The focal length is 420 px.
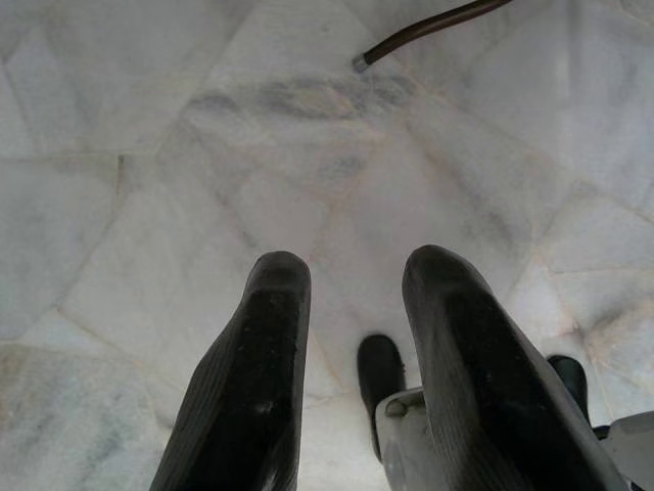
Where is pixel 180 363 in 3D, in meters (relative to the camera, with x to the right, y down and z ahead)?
(-0.241, 0.190, 0.661)

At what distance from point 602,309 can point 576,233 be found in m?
0.126

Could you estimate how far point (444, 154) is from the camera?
0.681 metres

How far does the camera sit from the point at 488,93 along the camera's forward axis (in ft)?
2.265

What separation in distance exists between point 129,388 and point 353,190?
48.3cm

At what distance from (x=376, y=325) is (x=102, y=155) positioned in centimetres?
55.1

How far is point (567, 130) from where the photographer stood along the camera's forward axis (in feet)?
2.236

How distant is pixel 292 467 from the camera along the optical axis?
55mm

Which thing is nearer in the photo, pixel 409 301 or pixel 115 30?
pixel 409 301

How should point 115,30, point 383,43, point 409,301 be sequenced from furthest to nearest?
point 115,30 > point 383,43 > point 409,301

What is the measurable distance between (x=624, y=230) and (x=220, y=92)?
712 mm

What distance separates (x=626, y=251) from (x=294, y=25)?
67.1 centimetres

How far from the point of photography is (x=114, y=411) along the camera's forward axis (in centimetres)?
65.8

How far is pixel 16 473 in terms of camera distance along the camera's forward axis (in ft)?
2.151

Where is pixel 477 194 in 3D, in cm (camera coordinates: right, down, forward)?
(24.1, -8.3, 67.3)

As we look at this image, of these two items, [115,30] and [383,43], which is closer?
[383,43]

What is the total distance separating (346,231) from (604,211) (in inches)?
16.58

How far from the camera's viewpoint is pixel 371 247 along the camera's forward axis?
0.668m

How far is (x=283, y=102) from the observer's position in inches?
27.63

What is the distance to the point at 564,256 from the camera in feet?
2.164

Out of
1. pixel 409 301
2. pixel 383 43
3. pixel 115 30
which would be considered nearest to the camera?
pixel 409 301

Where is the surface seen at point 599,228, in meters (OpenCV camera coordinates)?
(0.436, -0.028, 0.663)

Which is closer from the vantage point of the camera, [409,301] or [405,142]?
[409,301]
